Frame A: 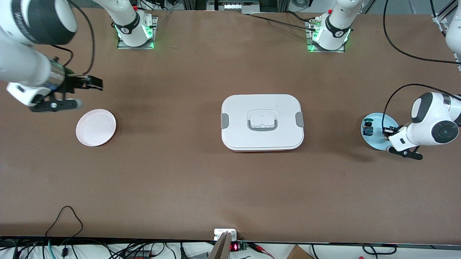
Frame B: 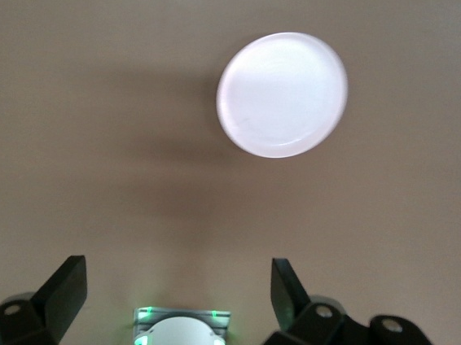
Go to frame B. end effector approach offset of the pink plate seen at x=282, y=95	323 mm
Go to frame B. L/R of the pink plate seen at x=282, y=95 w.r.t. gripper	right
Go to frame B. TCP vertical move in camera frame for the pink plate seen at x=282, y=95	up
